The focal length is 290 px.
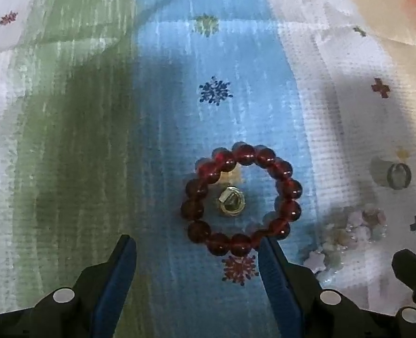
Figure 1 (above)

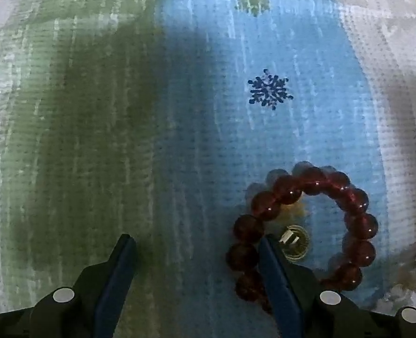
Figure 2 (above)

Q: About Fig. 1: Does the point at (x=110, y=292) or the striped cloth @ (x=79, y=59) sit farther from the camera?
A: The striped cloth @ (x=79, y=59).
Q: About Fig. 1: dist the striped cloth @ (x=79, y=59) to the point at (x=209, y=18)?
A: About 107 mm.
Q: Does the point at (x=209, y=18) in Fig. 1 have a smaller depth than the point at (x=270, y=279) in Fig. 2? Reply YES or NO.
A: NO.
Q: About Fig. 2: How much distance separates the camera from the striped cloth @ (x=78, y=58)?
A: About 139 mm.
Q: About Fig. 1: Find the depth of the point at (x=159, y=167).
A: About 176 mm.
